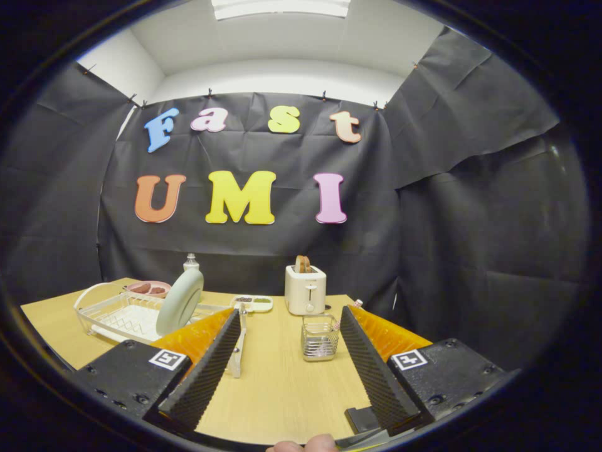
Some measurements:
| the white bottle at column 190, row 262 distance from viewpoint | 0.646 metres |
| the small flat tray at column 253, row 304 distance from viewpoint | 0.667 metres |
| the pink bowl at column 155, row 289 distance from viewpoint | 0.633 metres |
| the point at column 337, row 229 distance from viewpoint | 1.033 metres |
| the toaster at column 306, row 289 distance from viewpoint | 0.617 metres |
